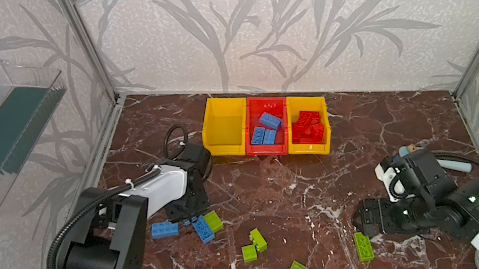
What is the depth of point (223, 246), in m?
0.902
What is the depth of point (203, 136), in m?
1.030
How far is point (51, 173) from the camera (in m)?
0.953
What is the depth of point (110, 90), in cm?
122.4
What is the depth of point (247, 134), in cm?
103.6
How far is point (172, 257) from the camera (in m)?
0.884
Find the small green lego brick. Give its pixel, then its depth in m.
(249, 253), 0.874 m
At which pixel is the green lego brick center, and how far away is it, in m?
(256, 238), 0.887 m
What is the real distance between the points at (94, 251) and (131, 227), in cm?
5.8
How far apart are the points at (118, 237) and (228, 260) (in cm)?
44.5
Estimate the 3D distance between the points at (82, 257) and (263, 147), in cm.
62.9
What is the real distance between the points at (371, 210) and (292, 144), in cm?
40.1
